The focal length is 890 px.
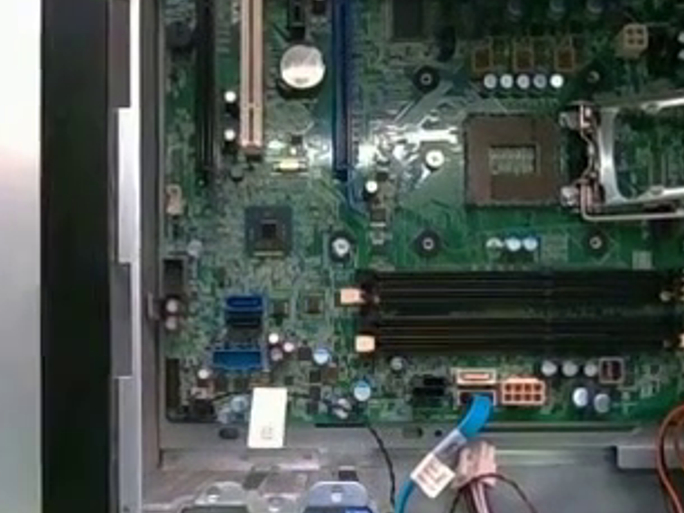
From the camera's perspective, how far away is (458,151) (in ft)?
1.349

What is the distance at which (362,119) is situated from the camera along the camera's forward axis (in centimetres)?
41.3

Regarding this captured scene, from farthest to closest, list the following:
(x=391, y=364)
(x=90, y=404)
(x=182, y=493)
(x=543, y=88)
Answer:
(x=543, y=88) > (x=391, y=364) > (x=182, y=493) > (x=90, y=404)

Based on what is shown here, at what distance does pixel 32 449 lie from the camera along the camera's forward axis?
0.408m

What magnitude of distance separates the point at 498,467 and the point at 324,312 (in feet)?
0.351

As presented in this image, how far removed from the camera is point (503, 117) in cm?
41.1

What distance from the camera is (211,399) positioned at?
39.2 centimetres

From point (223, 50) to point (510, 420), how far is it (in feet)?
0.694

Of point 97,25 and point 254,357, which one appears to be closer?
point 97,25

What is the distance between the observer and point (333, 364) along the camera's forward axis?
15.57 inches

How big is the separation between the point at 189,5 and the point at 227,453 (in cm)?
20.6

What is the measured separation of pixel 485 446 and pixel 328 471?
2.82 inches

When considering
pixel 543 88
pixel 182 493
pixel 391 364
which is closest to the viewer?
pixel 182 493

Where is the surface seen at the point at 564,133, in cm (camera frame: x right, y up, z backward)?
(10.0, 5.4, -41.3)

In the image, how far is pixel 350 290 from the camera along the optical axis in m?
0.386

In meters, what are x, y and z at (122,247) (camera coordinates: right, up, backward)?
(-0.062, 0.002, -0.251)

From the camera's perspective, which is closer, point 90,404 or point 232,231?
point 90,404

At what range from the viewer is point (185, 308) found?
1.291 ft

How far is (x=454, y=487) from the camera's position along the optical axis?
0.392 m

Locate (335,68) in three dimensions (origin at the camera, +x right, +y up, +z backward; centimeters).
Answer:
(-0.3, 8.3, -41.1)

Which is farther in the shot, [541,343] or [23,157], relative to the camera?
[23,157]

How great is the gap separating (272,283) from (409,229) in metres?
0.066

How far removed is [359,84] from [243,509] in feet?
0.738
